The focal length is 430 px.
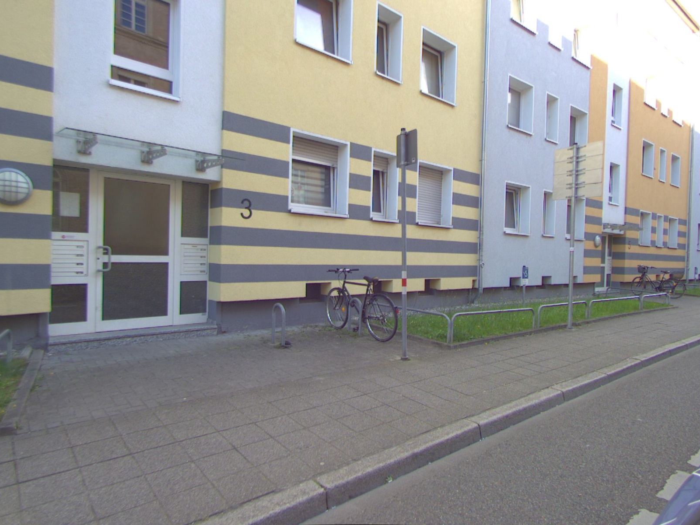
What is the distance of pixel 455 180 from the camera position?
1019 cm

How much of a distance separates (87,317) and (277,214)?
3.03 meters

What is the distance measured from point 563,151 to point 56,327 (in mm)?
9133

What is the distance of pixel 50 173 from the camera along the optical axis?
5517 millimetres

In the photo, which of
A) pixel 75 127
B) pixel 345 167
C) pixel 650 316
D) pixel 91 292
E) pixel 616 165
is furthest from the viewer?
pixel 616 165

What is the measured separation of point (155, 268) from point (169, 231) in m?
0.56

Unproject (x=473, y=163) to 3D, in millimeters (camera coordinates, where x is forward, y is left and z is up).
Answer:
(10613, -3035, 2336)

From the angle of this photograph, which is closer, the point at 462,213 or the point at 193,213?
the point at 193,213

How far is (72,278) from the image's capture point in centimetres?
573

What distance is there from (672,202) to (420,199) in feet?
51.6

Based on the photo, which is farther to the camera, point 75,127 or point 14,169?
point 75,127

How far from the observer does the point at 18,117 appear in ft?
16.2

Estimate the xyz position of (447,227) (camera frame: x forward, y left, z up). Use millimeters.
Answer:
(10101, -2279, 784)

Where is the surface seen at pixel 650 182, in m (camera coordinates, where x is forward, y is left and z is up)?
(17.48, -12.27, 3.15)

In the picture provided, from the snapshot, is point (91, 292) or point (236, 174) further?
point (236, 174)

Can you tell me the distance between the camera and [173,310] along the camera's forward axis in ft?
21.6

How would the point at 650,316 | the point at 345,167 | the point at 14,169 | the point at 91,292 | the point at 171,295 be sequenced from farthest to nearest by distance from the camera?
the point at 650,316, the point at 345,167, the point at 171,295, the point at 91,292, the point at 14,169

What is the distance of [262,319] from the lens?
721cm

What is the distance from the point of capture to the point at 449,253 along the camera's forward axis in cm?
1018

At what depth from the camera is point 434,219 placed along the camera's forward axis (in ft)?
33.3

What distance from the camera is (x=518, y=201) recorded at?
497 inches

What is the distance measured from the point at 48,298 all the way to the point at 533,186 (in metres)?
11.6

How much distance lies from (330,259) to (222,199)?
2.26 meters
